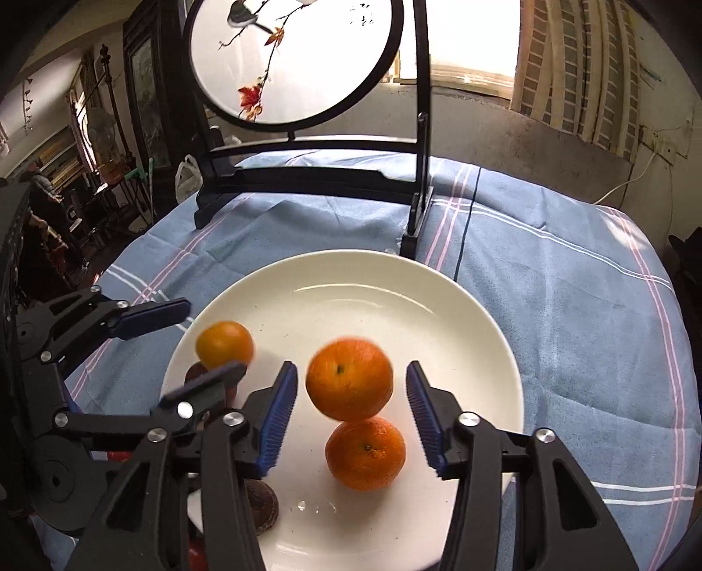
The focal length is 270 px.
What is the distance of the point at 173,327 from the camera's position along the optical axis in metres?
0.241

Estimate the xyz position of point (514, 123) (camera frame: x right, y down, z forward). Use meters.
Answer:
(0.530, -0.578, 0.629)

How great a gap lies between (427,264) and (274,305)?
0.158 metres

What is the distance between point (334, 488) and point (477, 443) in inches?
4.62

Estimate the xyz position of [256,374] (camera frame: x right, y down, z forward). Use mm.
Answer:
(-76, 59, 197)

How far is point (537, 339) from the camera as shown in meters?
0.201

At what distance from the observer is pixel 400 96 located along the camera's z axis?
742mm

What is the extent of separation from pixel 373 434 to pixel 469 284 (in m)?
0.182

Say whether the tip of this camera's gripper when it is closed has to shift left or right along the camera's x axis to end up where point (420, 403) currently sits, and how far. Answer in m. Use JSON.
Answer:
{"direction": "right", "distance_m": 0.024}

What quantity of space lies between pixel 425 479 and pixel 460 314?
0.401 feet

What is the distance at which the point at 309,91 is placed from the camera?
0.245 m

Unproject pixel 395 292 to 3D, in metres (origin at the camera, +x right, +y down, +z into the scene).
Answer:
(0.036, -0.006, 0.227)

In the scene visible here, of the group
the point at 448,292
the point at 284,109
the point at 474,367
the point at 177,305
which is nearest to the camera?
the point at 177,305

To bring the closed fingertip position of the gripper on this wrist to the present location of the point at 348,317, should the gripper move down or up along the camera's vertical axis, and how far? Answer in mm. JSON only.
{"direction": "up", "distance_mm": 21}

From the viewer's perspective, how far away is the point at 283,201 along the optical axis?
1.232 ft

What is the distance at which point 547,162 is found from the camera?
2.152 ft

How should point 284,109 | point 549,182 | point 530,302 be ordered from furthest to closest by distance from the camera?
point 549,182 > point 284,109 > point 530,302

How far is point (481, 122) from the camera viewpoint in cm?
68.7

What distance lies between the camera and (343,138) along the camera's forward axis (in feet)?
0.911

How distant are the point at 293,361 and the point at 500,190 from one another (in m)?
0.406

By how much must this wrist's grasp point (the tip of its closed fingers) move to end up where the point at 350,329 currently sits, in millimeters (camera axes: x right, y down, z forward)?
(-3, -12, 91)

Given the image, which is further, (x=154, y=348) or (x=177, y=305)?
(x=154, y=348)

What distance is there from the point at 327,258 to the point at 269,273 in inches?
2.10

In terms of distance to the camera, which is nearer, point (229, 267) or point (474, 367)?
point (474, 367)

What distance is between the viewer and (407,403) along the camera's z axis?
175 millimetres

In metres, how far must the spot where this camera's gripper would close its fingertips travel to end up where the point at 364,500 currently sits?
0.087

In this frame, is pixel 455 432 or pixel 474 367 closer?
pixel 455 432
